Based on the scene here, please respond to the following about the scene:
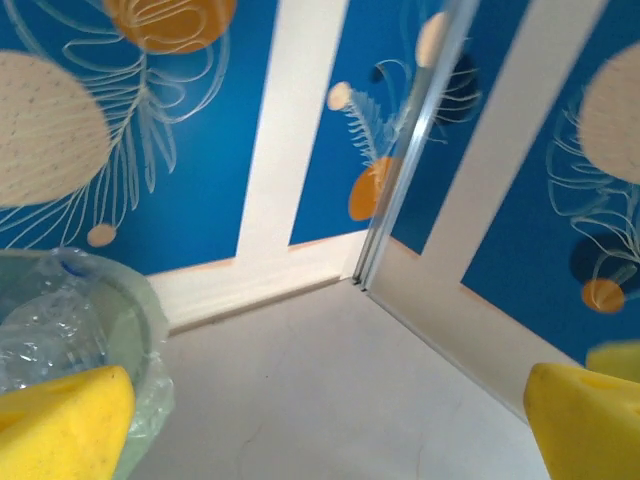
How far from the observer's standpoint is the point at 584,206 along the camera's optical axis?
66.9 centimetres

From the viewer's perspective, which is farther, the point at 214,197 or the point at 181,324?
the point at 181,324

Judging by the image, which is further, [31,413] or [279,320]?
[279,320]

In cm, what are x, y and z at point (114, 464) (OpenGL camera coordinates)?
(-4.7, -5.2, -8.9)

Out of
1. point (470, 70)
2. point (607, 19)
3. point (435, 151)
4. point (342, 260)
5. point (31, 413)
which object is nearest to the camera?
point (31, 413)

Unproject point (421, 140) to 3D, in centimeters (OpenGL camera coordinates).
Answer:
(22.4, 21.9, -87.1)

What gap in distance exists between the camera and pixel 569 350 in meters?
0.718

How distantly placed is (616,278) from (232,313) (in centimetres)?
68.9

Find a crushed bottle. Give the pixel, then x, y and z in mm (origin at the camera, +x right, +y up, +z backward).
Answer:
[45, 324], at (-203, -63, -287)

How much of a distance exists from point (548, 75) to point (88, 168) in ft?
2.425

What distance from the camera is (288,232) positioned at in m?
0.794

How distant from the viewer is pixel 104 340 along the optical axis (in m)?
0.321

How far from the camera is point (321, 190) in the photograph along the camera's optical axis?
791mm

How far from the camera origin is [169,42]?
1.551ft

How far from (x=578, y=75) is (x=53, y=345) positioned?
31.55 inches

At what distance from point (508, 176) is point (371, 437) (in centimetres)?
53.5

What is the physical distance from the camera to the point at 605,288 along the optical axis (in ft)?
2.172

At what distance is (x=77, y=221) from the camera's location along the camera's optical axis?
0.509 m
